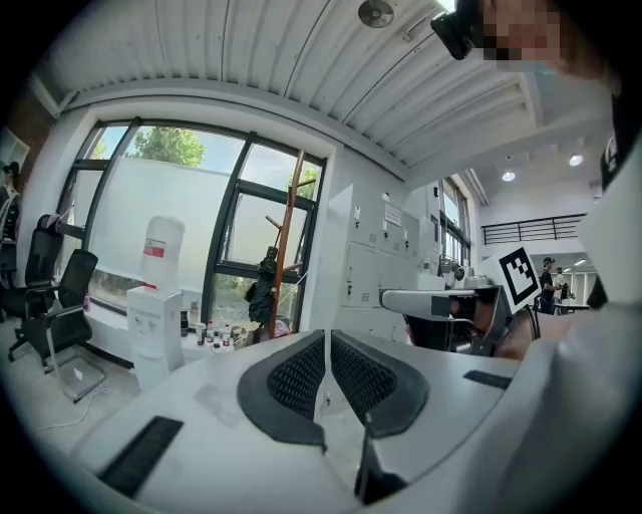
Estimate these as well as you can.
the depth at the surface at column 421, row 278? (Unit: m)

Maybe 1.375m.

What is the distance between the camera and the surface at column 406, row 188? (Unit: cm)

209.0cm from the camera.

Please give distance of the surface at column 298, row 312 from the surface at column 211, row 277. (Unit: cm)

The distance is about 90.6cm.

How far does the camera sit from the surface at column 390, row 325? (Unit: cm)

Maybe 118.3cm.

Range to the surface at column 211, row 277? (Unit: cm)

The camera is 116.6cm from the surface at column 211, row 277.

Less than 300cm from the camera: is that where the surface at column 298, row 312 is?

Yes

